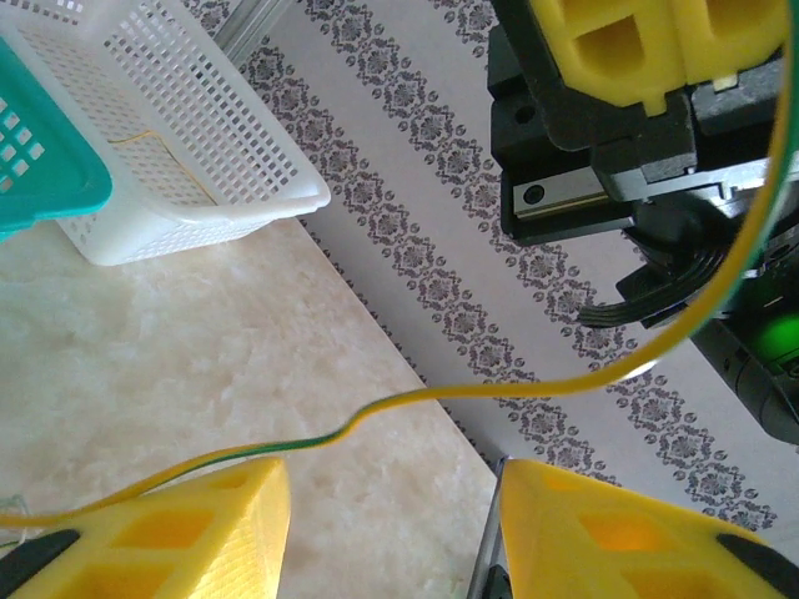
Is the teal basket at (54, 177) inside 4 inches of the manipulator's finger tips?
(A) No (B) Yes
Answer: (A) No
